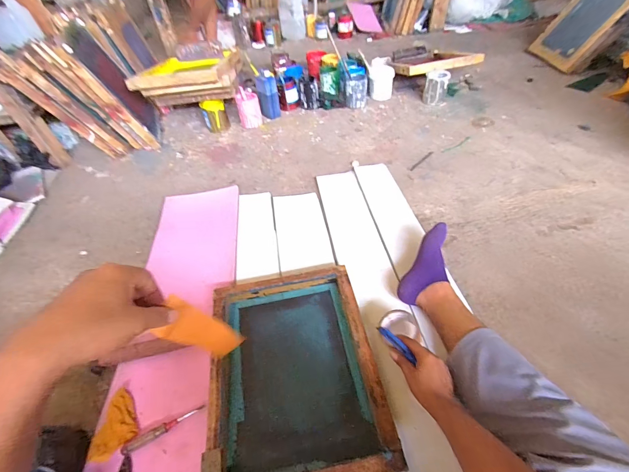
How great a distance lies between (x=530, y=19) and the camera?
174.4 centimetres

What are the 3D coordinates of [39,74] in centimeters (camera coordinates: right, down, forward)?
(-92.9, -54.5, 103.4)

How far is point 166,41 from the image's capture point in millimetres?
1816

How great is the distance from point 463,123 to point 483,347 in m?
1.028

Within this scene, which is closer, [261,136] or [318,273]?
[318,273]

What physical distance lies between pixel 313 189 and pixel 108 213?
0.737 metres

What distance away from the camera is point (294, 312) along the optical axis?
79.4 centimetres

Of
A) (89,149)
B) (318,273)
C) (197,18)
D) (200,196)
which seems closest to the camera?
(318,273)

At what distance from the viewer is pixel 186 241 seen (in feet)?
3.118

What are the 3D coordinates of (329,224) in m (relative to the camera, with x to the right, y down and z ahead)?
(0.048, -0.037, 0.986)

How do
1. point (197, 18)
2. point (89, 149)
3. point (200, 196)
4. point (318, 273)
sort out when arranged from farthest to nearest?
point (197, 18), point (89, 149), point (200, 196), point (318, 273)

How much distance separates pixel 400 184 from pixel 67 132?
1441mm

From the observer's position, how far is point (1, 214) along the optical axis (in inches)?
40.43

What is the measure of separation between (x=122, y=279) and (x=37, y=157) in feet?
4.624

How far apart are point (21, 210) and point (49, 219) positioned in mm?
93

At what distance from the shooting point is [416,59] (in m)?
1.573

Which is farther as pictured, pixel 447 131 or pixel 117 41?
pixel 117 41

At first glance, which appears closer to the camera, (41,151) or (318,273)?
(318,273)

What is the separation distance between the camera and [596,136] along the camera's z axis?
106.7 cm

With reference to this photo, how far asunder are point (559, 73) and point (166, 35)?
2.083m

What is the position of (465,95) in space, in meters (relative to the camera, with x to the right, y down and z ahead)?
(0.698, -0.648, 1.414)

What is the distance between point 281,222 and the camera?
1007 mm

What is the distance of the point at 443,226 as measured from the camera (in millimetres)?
784
